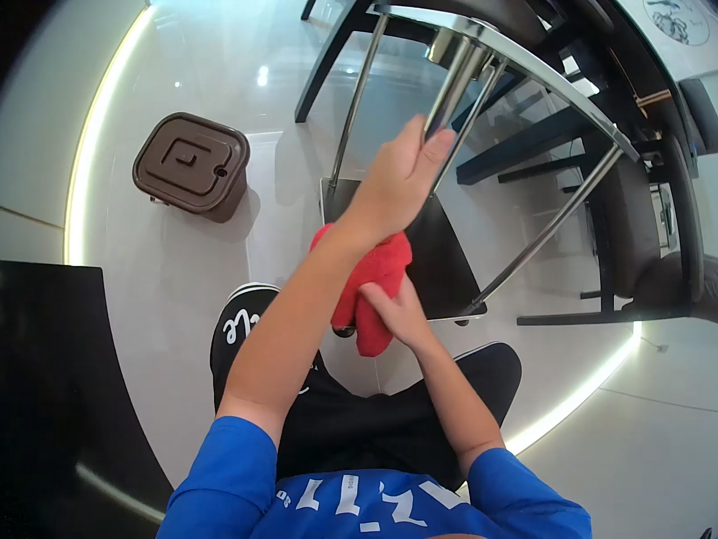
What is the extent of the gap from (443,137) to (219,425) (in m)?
0.34

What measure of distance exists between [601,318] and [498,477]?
0.66 m

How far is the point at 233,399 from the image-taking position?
0.786ft

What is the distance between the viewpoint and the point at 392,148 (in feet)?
0.72

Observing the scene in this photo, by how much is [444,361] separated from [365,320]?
0.12 metres

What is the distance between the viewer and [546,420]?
3.073 feet

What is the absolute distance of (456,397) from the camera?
1.137ft

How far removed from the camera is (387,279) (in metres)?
0.32

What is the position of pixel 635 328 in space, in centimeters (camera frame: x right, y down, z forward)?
(264.4, 57.2, 158.0)

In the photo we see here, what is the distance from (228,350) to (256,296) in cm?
8.1

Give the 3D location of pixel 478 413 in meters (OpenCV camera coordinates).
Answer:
(0.174, 0.217, 0.341)

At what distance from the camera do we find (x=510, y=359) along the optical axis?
0.48 metres

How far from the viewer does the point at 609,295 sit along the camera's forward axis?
1.728ft

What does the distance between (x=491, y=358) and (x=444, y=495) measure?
0.32m

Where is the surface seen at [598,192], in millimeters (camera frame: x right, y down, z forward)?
(671, -227, 537)

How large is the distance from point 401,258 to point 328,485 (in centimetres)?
29.7

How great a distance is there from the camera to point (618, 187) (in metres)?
0.49

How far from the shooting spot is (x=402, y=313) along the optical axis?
33.8cm
